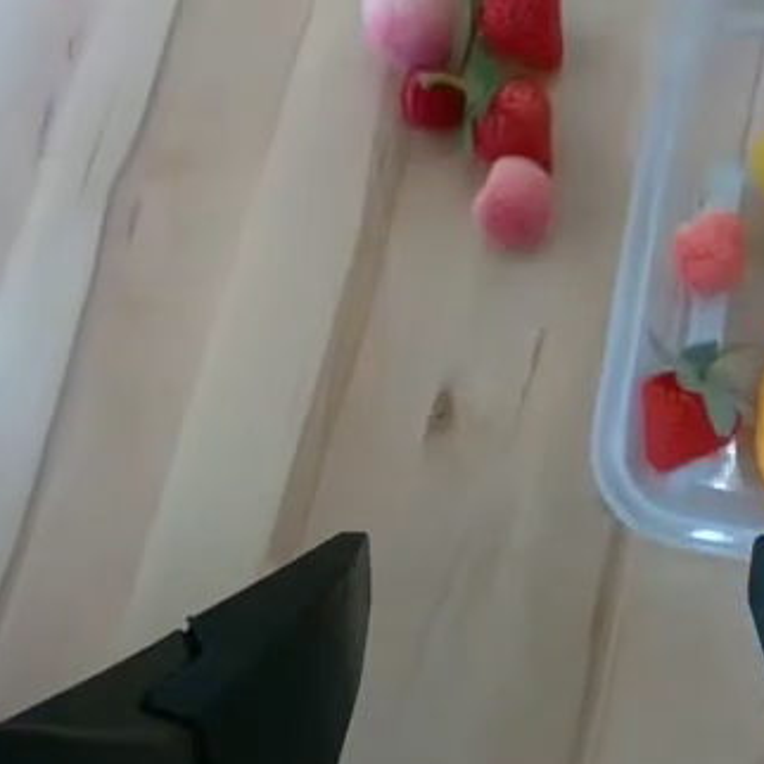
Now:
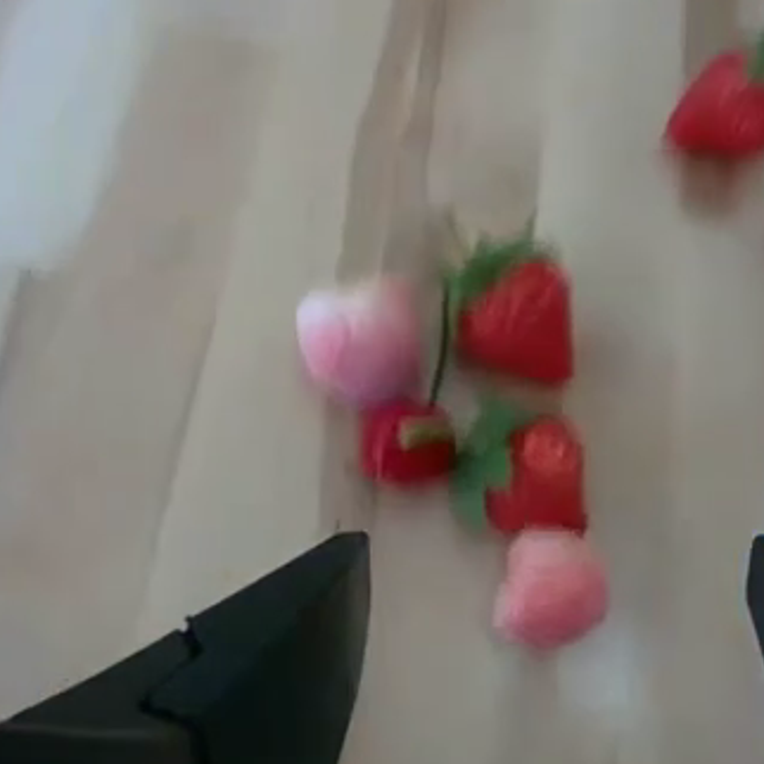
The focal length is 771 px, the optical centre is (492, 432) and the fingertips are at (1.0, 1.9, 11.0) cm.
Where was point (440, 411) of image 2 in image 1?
[462, 77]
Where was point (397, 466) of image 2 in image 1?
[421, 106]
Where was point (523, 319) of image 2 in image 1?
[523, 9]
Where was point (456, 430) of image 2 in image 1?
[463, 83]
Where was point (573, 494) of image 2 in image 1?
[541, 136]
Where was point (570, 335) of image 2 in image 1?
[560, 25]
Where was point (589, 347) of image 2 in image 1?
[580, 39]
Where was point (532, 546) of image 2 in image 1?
[503, 167]
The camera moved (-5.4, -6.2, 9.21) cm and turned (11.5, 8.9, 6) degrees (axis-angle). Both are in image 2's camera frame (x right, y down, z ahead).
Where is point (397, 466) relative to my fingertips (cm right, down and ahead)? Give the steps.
In image 1: (421, 106)
Lens distortion: small
Corrected for the turn = (421, 106) rotated by (-11.5, -8.9, -6) degrees = (280, 284)
Shift in y = 284 - 466 = -182 px
Pixels from centre = 284 - 432 = -148 px
Depth = (focal length × move down - pixels from centre × move ahead) / shift = (771 × (-6.2) - (-148) × 9.21) / (-182) = (-4780.2 - (-1363.08)) / (-182) = -3417.12 / (-182) = 18.8 cm
Right of the camera = (x - centre x) × depth / focal length = (397 - 492) × 18.8 / 771 = -2.3 cm
Down from the camera = (y - centre y) × depth / focal length = (466 - 432) × 18.8 / 771 = 0.8 cm
Offset = (right, down, depth) - fingertips = (-2.3, 0.8, 18.8) - (1.0, 1.9, 11.0) = (-3.3, -1.1, 7.8) cm
If I closed now, would that point be between the fingertips? no
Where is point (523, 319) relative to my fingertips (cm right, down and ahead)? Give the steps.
In image 1: (523, 9)
Lens distortion: small
Corrected for the turn = (523, 9) rotated by (-11.5, -8.9, -6) degrees = (371, 195)
Shift in x = 371 - 523 = -152 px
Pixels from centre = 371 - 492 = -121 px
Depth = (focal length × move right - pixels from centre × move ahead) / shift = (771 × (-5.4) - (-121) × 9.21) / (-152) = (-4163.4 - (-1114.41)) / (-152) = -3048.99 / (-152) = 20.1 cm
Right of the camera = (x - centre x) × depth / focal length = (523 - 492) × 20.1 / 771 = 0.8 cm
Down from the camera = (y - centre y) × depth / focal length = (319 - 432) × 20.1 / 771 = -2.9 cm
Offset = (right, down, depth) - fingertips = (0.8, -2.9, 20.1) - (1.0, 1.9, 11.0) = (-0.2, -4.8, 9.1) cm
If I closed now, would that point be between the fingertips? no
